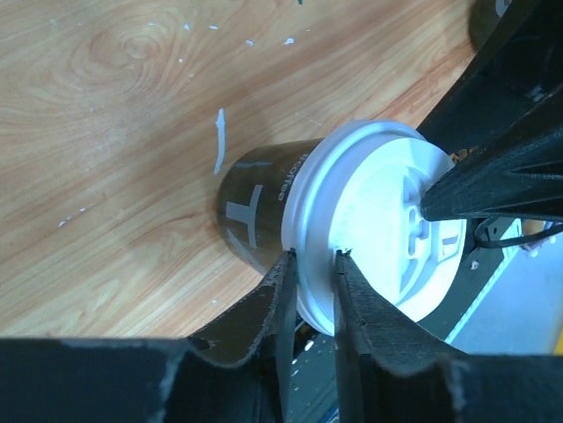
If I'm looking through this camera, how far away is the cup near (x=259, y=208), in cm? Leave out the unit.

19.2

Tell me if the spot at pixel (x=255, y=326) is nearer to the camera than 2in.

Nope

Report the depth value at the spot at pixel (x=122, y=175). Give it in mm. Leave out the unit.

202

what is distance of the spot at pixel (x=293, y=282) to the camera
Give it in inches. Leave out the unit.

5.0

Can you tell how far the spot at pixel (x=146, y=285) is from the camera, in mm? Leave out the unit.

216

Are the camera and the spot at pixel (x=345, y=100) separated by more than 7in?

Yep

